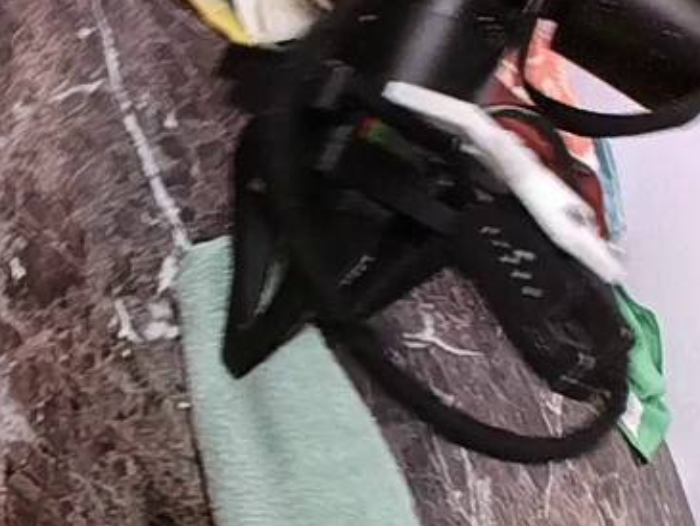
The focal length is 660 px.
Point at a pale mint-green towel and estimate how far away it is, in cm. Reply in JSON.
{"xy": [309, 494], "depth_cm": 18.4}
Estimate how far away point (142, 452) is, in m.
0.221
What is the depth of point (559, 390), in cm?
14.0
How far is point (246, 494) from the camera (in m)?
0.191
